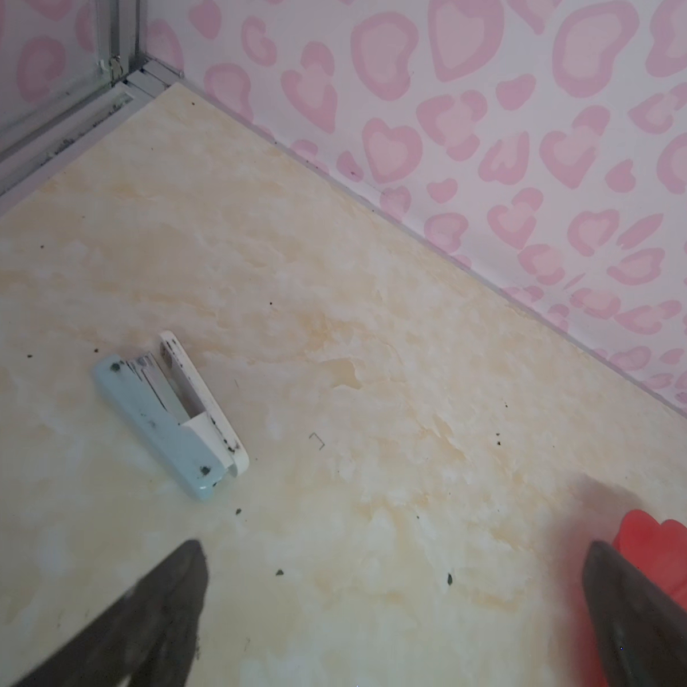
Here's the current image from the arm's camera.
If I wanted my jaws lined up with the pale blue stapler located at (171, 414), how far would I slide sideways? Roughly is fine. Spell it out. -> Left: fourteen centimetres
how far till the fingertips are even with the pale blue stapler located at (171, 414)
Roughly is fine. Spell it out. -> Fourteen centimetres
